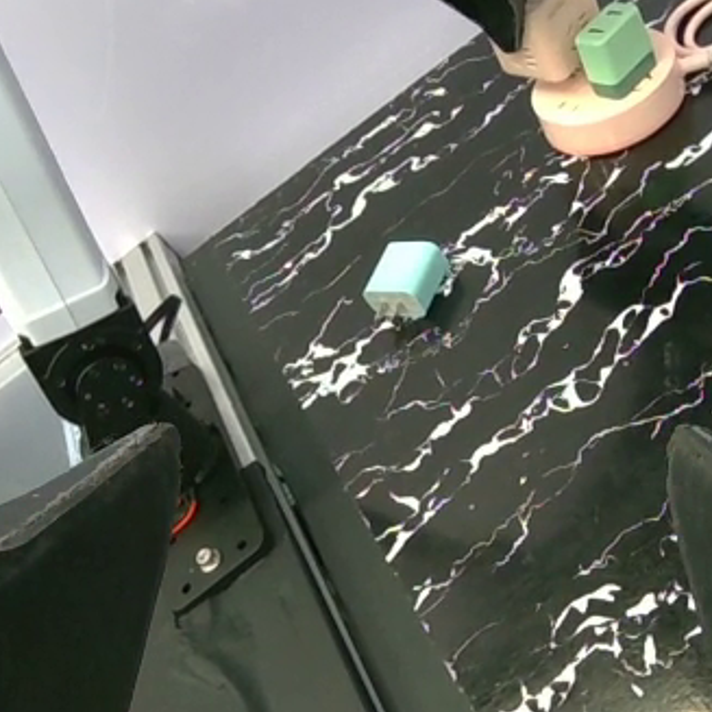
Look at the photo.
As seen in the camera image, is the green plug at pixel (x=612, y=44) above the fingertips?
Yes.
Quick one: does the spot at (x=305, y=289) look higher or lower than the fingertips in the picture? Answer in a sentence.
The spot at (x=305, y=289) is higher in the picture.
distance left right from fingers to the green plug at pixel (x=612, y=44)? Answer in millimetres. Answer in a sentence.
To line the gripper up with the green plug at pixel (x=612, y=44), it needs to move 115mm right.
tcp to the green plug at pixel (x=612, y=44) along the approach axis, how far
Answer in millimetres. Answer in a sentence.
The approach-axis offset between the TCP and the green plug at pixel (x=612, y=44) is 394mm.
